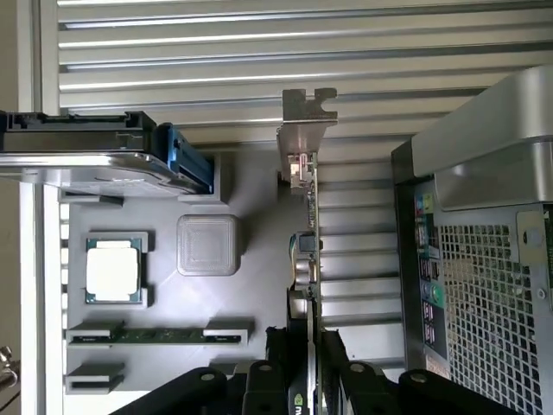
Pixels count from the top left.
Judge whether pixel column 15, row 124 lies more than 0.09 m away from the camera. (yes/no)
yes
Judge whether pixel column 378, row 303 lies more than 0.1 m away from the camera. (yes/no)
yes
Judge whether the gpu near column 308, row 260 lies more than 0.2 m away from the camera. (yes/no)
no
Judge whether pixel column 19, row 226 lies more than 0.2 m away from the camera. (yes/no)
yes
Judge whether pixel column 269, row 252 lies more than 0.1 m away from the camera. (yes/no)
yes
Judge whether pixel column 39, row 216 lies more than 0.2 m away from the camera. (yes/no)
yes
